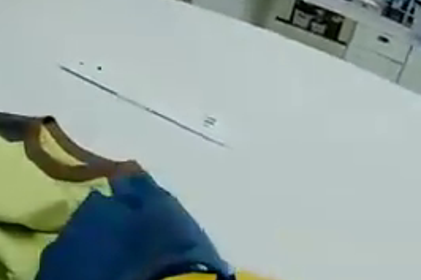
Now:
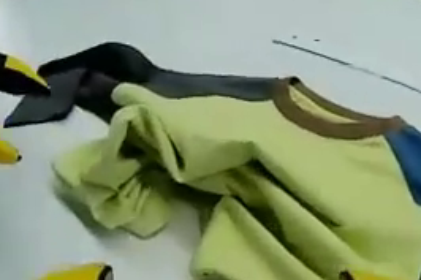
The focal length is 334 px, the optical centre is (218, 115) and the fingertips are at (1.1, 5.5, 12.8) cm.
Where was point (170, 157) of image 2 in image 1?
out of view
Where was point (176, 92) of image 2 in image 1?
out of view
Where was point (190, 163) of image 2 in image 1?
out of view
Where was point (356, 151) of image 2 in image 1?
[78, 192]
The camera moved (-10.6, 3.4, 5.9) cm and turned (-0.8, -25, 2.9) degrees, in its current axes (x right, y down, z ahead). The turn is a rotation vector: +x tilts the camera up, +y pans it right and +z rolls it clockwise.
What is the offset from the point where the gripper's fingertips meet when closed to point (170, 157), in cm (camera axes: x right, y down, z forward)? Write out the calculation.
Match in image 1: out of view, so can't triangulate
Depth ≈ 19.7 cm
Right of the camera = (x - centre x) * depth / focal length = (170 - 218) * 19.7 / 334 = -2.8 cm
Down from the camera = (y - centre y) * depth / focal length = (157 - 115) * 19.7 / 334 = 2.5 cm
From the fingertips = (right, down, depth) - fingertips = (-2.8, 2.5, 19.7) - (1.1, 5.5, 12.8) = (-3.9, -3.0, 6.9) cm
Is that point where the fingertips would close? no
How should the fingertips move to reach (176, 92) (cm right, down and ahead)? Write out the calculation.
Match in image 1: out of view, so can't triangulate
Depth ≈ 35.1 cm
Right of the camera = (x - centre x) * depth / focal length = (176 - 218) * 35.1 / 334 = -4.4 cm
Down from the camera = (y - centre y) * depth / focal length = (92 - 115) * 35.1 / 334 = -2.4 cm
From the fingertips = (right, down, depth) - fingertips = (-4.4, -2.4, 35.1) - (1.1, 5.5, 12.8) = (-5.5, -7.9, 22.3) cm
Is that point where the fingertips would close? no
